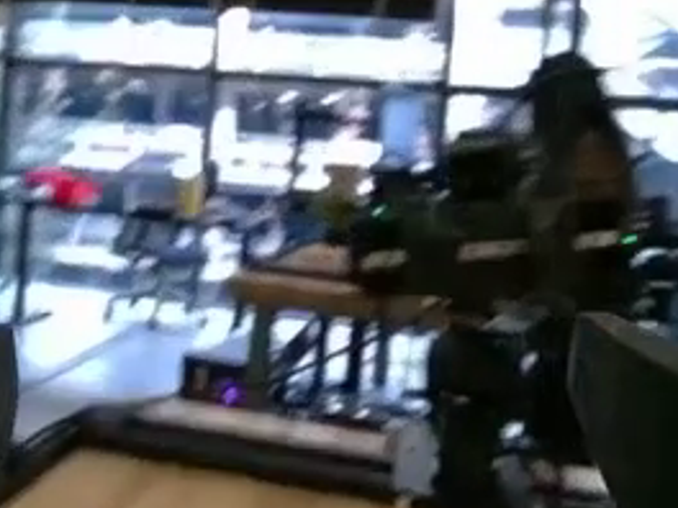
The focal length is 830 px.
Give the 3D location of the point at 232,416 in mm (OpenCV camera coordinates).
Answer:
(-120, 178, 917)

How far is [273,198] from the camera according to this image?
482.9cm

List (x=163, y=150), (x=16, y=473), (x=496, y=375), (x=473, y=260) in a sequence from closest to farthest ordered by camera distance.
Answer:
(x=473, y=260), (x=16, y=473), (x=496, y=375), (x=163, y=150)

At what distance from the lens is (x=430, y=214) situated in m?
0.61

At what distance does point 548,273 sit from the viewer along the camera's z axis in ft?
1.88

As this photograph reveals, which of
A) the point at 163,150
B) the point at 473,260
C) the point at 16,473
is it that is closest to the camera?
the point at 473,260

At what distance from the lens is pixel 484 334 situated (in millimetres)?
720

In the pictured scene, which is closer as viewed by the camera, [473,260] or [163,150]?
[473,260]

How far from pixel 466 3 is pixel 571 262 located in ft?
15.07

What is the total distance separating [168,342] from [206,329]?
355 mm

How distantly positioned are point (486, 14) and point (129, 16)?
2.13 metres

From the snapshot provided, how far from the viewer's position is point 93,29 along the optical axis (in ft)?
16.27

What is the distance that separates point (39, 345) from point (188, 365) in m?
1.58

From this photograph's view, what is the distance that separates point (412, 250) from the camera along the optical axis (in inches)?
23.48

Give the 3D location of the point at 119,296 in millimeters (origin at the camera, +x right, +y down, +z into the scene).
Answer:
(-1310, 252, 4829)

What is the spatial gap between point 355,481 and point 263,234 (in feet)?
13.41

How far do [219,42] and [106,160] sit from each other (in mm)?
996

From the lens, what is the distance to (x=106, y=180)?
4.82 meters

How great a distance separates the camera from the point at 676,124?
4.98 metres

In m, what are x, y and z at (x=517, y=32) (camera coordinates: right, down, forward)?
(0.997, -1.276, 4.899)

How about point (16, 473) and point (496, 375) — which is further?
point (496, 375)

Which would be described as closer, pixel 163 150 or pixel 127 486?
pixel 127 486

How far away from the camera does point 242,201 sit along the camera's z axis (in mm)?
4830
